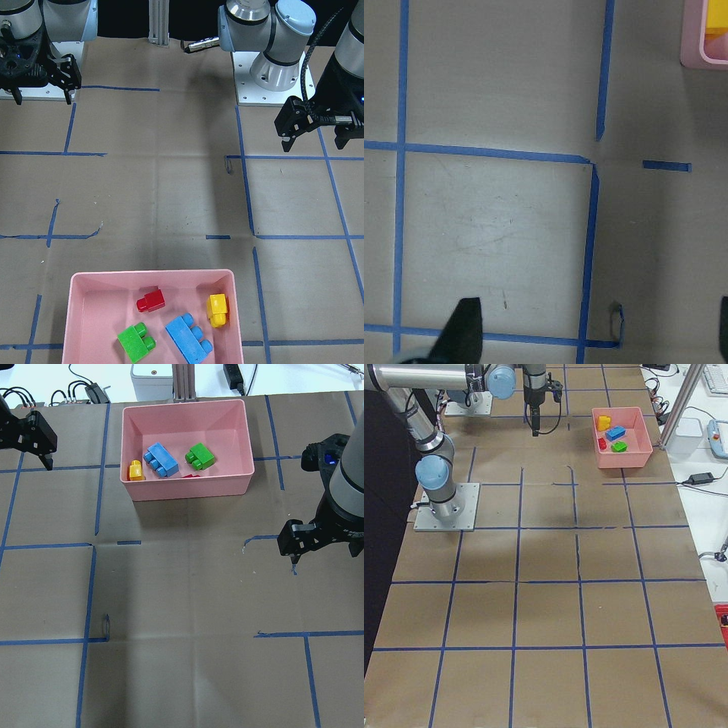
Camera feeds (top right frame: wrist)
How far in the gripper's pointing direction does the yellow block located at (720,11) lie beyond the fingertips? (Unit: cm) Roughly is fine.

Approx. 26cm

Operator question: is the yellow block located at (720,11) on the right of the gripper? Write 1 for yes and 0 for no.

1

In camera terms, does the TCP go up or down to point at the yellow block located at (720,11)?

Up

